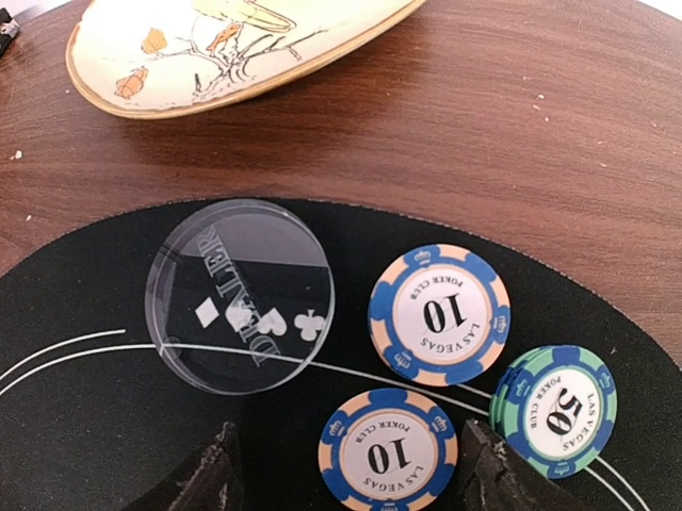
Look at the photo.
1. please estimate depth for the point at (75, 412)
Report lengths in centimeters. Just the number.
9.9
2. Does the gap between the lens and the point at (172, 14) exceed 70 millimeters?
Yes.
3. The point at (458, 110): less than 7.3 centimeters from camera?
No.
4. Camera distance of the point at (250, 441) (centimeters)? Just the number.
9.6
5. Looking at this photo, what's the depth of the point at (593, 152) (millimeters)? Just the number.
124
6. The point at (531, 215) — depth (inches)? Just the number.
4.6
